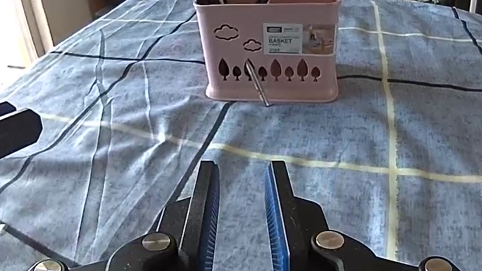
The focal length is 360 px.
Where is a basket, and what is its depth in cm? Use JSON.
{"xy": [271, 48], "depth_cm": 35.8}
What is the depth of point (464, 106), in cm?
33.0
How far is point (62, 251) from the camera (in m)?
0.224
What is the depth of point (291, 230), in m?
0.085
